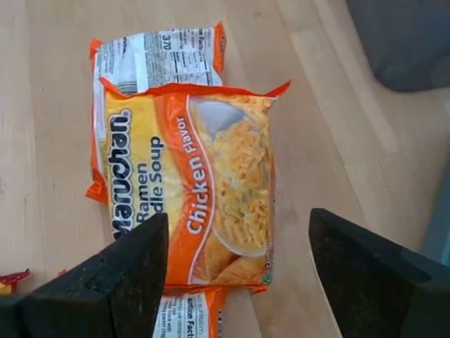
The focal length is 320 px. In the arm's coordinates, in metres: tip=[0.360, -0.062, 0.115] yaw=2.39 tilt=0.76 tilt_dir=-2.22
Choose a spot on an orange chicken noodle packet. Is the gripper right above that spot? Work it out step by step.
Orange chicken noodle packet: at (190, 186)
Where the gripper would land: (236, 266)
Gap right in the picture ≈ -0.026 m
Gap up in the picture ≈ 0.043 m
Picture right, in the arm's axes = (cos(yaw), sin(yaw)) = (cos(2.39), sin(2.39)) = (-0.731, 0.683)
Picture up, in the arm's axes = (-sin(yaw), cos(yaw)) = (-0.683, -0.731)
Move = gap right * picture right + gap up * picture up = -0.026 * (-0.731, 0.683) + 0.043 * (-0.683, -0.731) = (-0.010, -0.049) m
New position = tip + move = (0.360, -0.062) + (-0.010, -0.049) = (0.350, -0.111) m
Length of the move = sqrt((-0.010)^2 + (-0.049)^2) = 0.050 m
Lined up (within 0.02 m)? 0.050 >= 0.02, so no
